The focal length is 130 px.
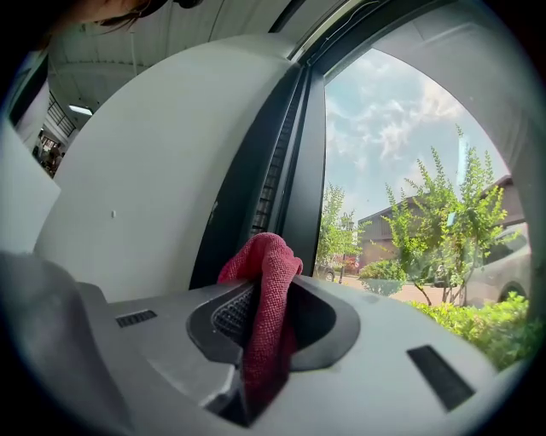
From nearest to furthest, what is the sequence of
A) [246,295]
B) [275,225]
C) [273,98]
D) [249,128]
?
[246,295] → [275,225] → [249,128] → [273,98]

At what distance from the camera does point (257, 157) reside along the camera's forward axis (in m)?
0.17

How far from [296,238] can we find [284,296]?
6.6cm

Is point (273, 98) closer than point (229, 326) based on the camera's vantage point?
No

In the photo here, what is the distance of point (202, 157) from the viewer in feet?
0.46

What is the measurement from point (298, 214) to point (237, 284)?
0.10 m

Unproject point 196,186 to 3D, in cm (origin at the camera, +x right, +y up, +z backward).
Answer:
(-9.0, 3.2, -13.2)

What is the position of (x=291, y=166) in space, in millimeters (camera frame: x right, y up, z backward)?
(19, 58, -150)

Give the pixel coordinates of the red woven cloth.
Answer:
(263, 341)

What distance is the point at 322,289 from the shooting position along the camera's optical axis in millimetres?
75

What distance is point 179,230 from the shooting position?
11.6 cm

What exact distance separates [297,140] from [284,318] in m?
0.20

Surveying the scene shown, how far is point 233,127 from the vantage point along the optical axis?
0.544 feet

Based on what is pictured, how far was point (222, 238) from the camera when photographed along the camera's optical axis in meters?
0.13

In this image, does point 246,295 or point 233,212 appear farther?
point 233,212

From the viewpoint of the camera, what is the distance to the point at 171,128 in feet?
0.39

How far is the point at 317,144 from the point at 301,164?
0.07 meters

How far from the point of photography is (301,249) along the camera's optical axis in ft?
0.45
